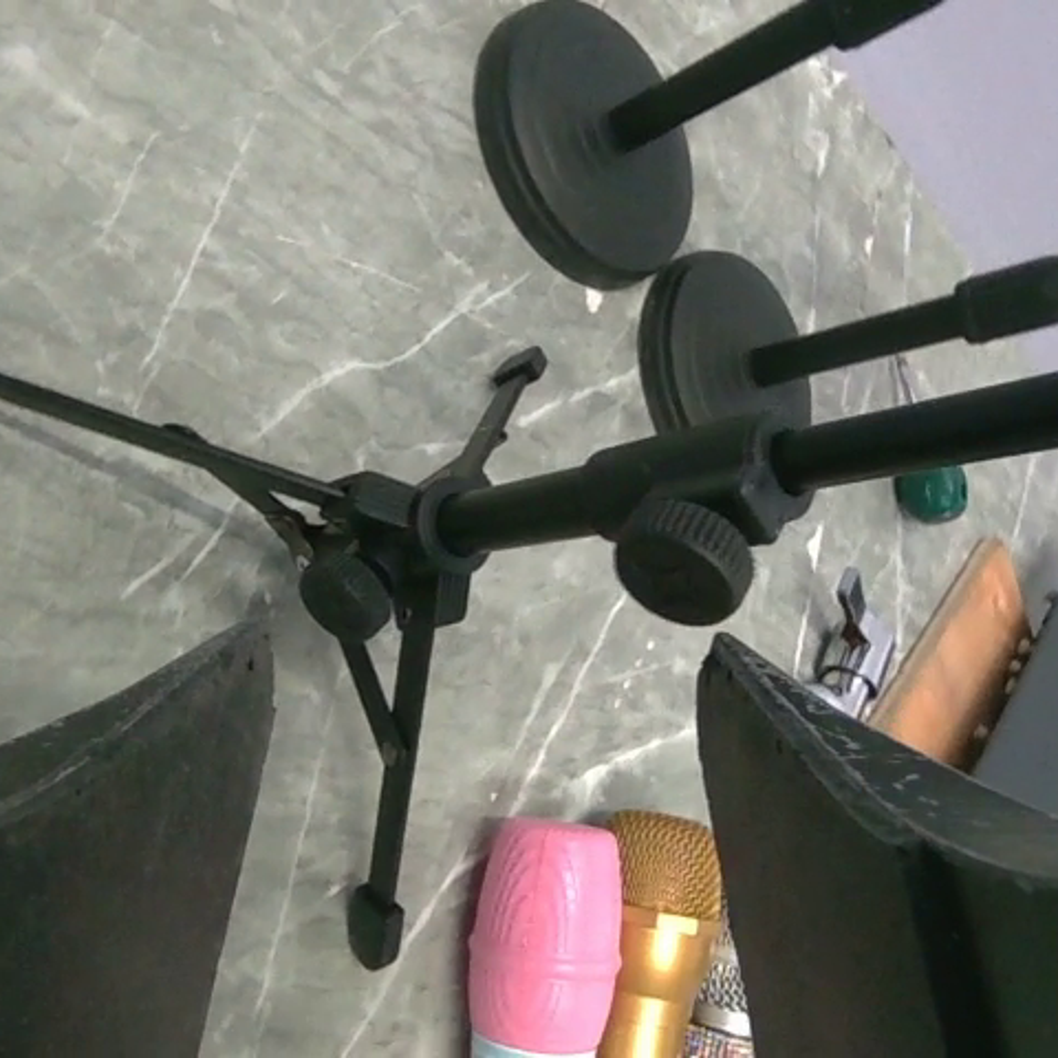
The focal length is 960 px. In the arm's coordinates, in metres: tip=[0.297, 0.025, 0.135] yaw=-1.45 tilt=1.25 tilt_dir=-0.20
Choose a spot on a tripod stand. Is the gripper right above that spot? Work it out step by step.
Tripod stand: at (693, 494)
Going straight down, the gripper lands at: (158, 684)
Offset right in the image ≈ 0.021 m
Offset up in the image ≈ 0.025 m
Image right, in the arm's axes = (cos(yaw), sin(yaw)) = (cos(-1.45), sin(-1.45)) = (0.121, -0.993)
Image up, in the arm's axes = (-sin(yaw), cos(yaw)) = (0.993, 0.121)
Move = offset right * image right + offset up * image up = 0.021 * (0.121, -0.993) + 0.025 * (0.993, 0.121) = (0.027, -0.018) m
Target = tip + move = (0.297, 0.025) + (0.027, -0.018) = (0.324, 0.007) m
Distance to move = sqrt(0.027^2 + (-0.018)^2) = 0.032 m
Lined up (within 0.02 m)? 0.032 >= 0.02, so no
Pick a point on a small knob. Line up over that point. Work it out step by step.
Small knob: at (686, 560)
Going straight down, the gripper lands at: (158, 684)
Offset right in the image ≈ 0.018 m
Offset up in the image ≈ 0.013 m
Image right, in the arm's axes = (cos(yaw), sin(yaw)) = (cos(-1.45), sin(-1.45)) = (0.121, -0.993)
Image up, in the arm's axes = (-sin(yaw), cos(yaw)) = (0.993, 0.121)
Move = offset right * image right + offset up * image up = 0.018 * (0.121, -0.993) + 0.013 * (0.993, 0.121) = (0.015, -0.016) m
Target = tip + move = (0.297, 0.025) + (0.015, -0.016) = (0.312, 0.009) m
Distance to move = sqrt(0.015^2 + (-0.016)^2) = 0.022 m
Lined up before moving (within 0.02 m)? 0.022 >= 0.02, so no
